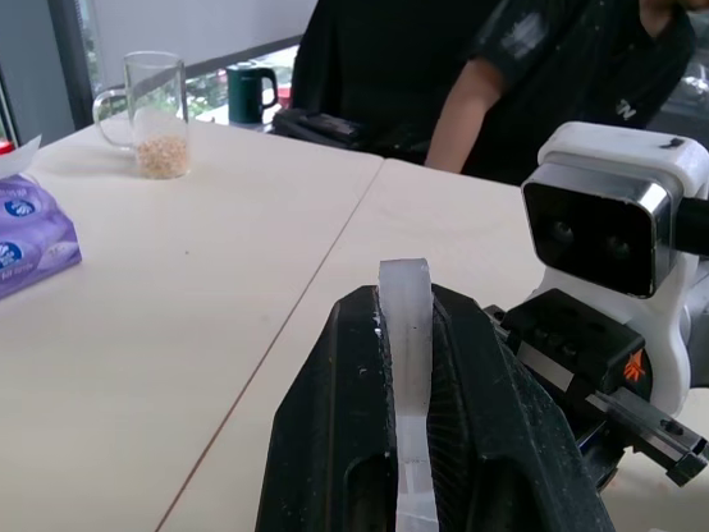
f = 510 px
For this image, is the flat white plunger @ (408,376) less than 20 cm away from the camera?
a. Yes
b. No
a
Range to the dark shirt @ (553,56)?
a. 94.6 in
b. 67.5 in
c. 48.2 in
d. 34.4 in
d
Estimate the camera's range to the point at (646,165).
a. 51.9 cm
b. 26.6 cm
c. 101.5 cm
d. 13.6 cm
d
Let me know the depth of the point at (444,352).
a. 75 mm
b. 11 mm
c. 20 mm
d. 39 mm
a
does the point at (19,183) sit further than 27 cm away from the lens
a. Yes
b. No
a
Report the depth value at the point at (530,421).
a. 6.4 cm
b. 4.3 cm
a
